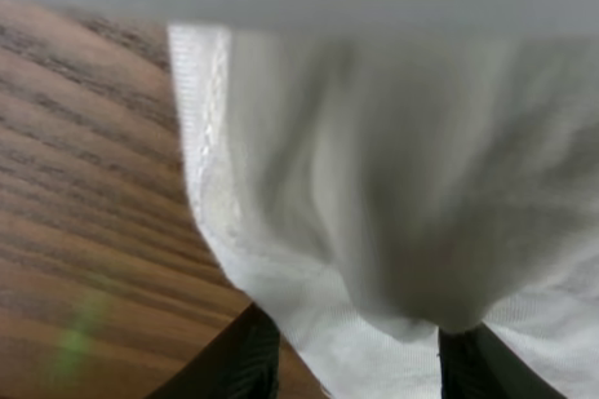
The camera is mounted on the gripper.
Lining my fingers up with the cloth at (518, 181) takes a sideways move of 0.03 m to the right.
